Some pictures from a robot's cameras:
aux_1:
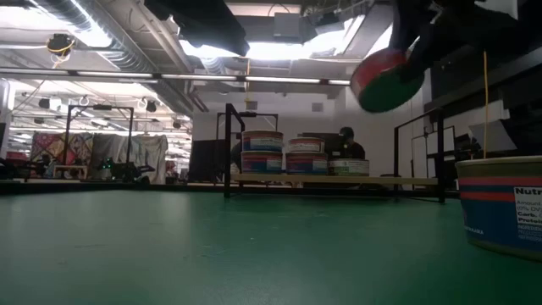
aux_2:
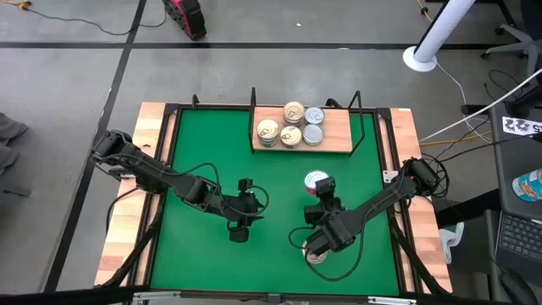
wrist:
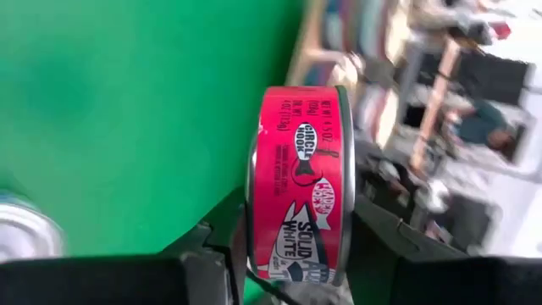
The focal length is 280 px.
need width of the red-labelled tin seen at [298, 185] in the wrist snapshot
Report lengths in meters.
0.033 m

